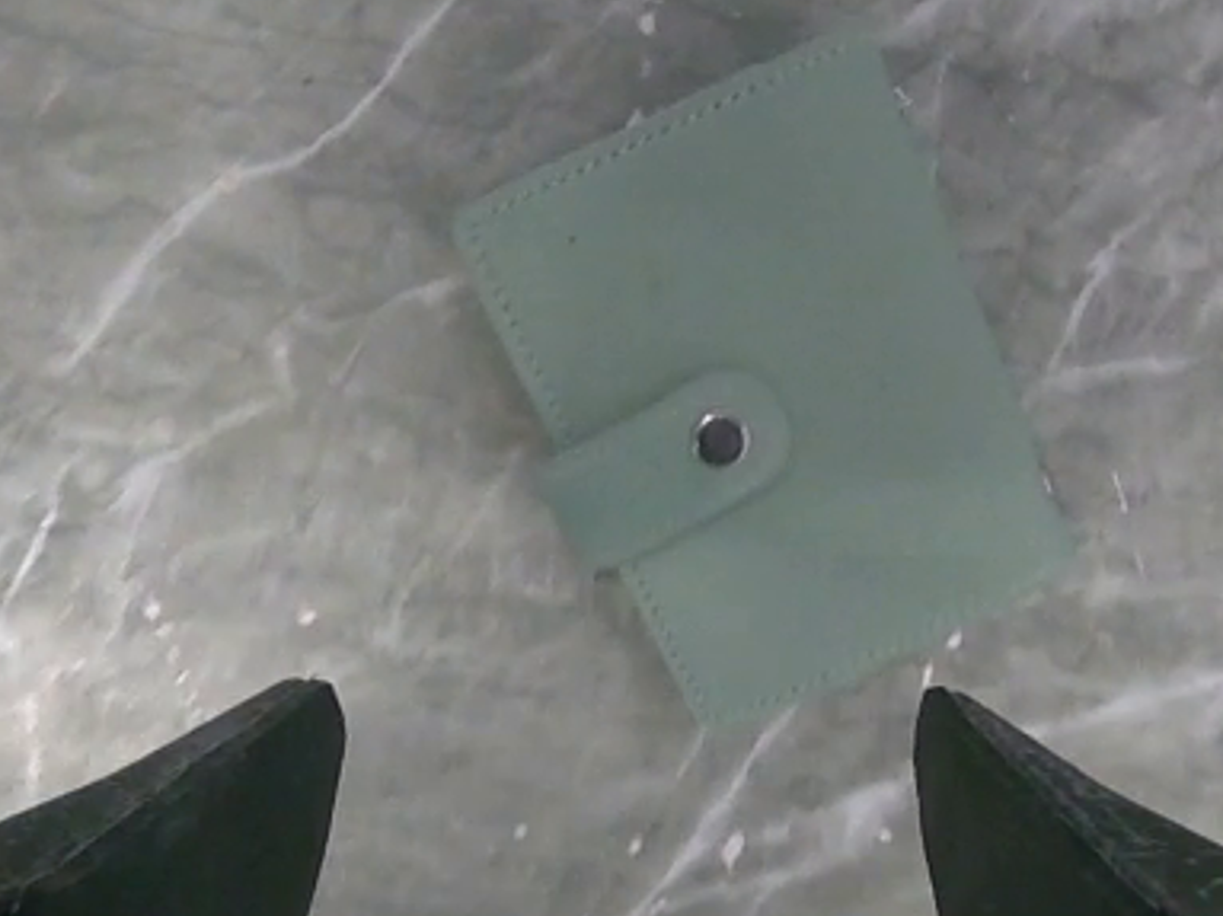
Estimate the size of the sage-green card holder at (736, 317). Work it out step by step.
Physical span ≈ 10.3 cm
Edge pixels: (657, 116), (866, 672)
Span in the image = √((866 - 657)² + (672 - 116)²) = 594 px
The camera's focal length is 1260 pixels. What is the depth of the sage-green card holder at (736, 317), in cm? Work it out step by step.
Distance = focal length × physical span / span in the image = 1260 × 10.3 / 594 = 21.8 cm
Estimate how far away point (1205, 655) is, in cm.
25.8
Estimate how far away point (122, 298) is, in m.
0.21
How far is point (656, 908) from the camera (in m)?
0.26
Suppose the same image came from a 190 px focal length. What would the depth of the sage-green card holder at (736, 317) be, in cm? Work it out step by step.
Distance = focal length × physical span / span in the image = 190 × 10.3 / 594 = 3.3 cm
